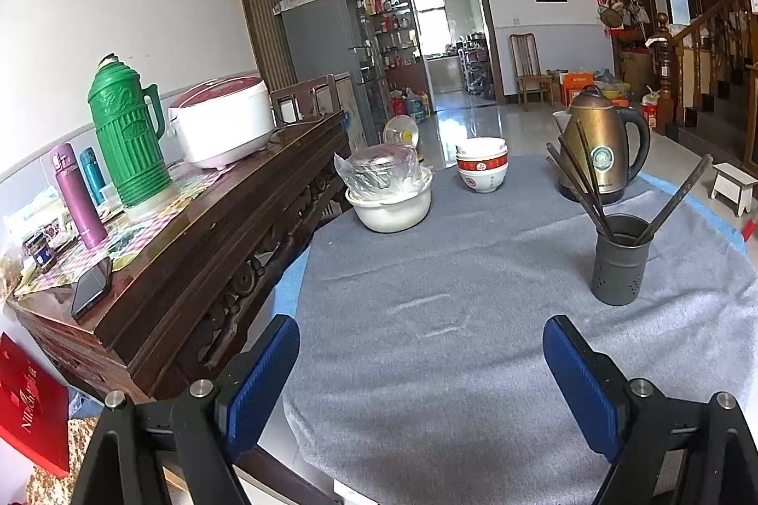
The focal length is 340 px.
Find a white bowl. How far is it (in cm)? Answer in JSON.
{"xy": [389, 208], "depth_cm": 63.6}
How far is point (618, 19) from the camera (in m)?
3.606
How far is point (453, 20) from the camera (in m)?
4.156
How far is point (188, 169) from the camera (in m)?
0.779
